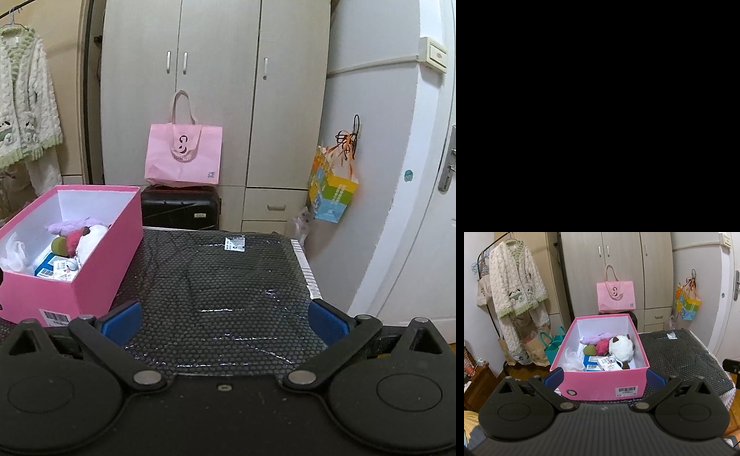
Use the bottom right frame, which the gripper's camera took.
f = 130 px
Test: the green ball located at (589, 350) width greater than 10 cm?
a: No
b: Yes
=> a
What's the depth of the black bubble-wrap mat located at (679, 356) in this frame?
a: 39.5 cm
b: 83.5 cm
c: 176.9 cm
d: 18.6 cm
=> a
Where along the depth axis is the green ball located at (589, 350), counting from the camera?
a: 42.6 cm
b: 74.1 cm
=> a
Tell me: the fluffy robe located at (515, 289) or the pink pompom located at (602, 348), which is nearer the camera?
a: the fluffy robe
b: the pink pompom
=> b
